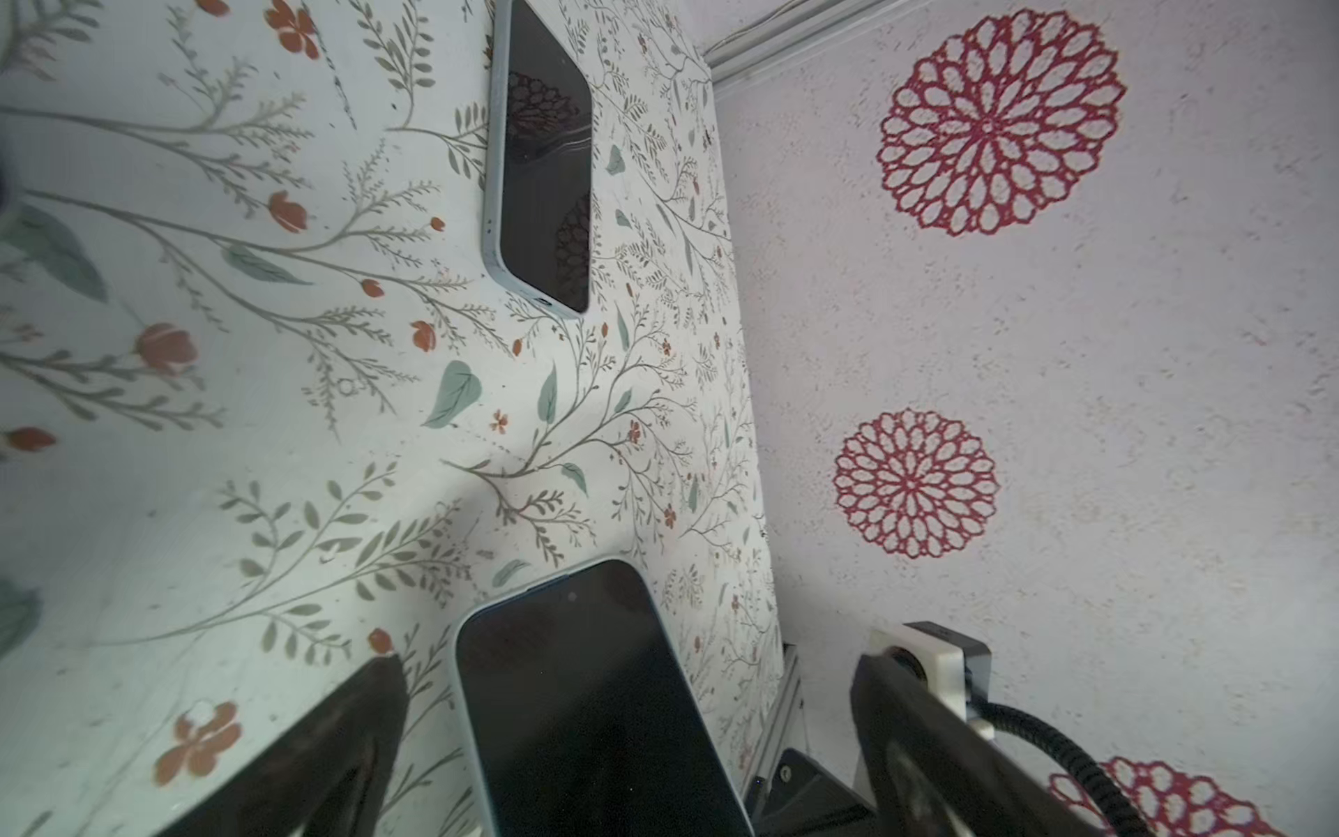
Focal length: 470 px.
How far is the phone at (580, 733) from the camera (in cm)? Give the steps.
Physical size ≈ 7.4 cm
Opposite edges: (473, 776), (690, 690)
Size in pixels = √((690 − 473)² + (776 − 690)²) = 233 px
Depth = focal length × physical size ÷ size in pixels = 470 × 7.4 ÷ 233 = 14.9 cm
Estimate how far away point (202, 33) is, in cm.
13.5
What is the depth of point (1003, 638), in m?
0.538
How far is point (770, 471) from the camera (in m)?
0.655
